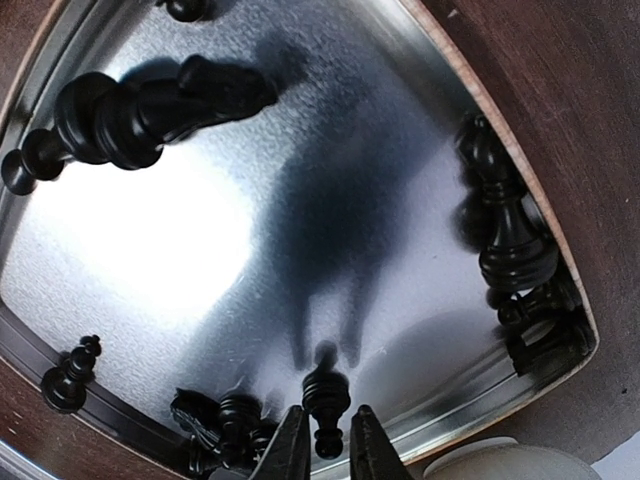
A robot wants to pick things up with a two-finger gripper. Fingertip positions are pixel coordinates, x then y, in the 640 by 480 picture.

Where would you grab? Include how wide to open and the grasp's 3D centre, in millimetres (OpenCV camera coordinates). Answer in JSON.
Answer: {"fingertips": [[62, 0], [262, 224]], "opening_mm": 70, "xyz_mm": [-35, -27, 58]}

